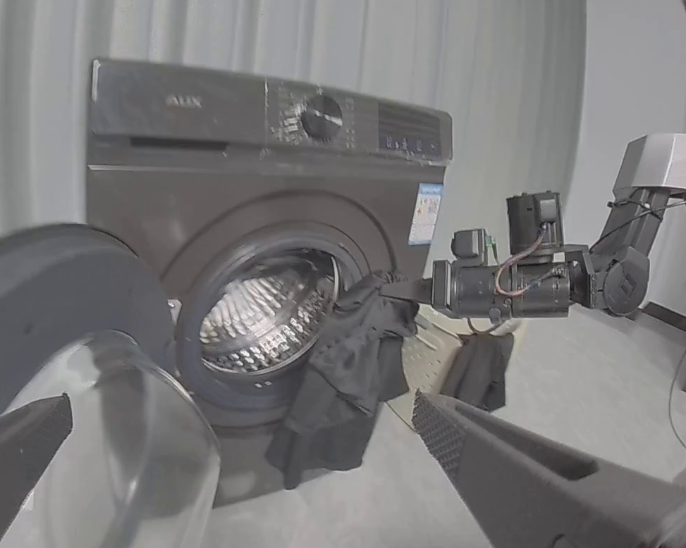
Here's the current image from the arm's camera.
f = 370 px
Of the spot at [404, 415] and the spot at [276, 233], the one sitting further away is the spot at [404, 415].
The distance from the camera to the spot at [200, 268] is 0.47 metres.
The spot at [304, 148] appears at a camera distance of 0.48 metres.
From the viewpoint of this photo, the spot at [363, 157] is 0.54 metres away.
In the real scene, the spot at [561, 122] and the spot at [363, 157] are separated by 2.13 metres, point to point.
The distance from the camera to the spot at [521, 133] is 1.80 metres.
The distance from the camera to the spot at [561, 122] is 2.05 metres.
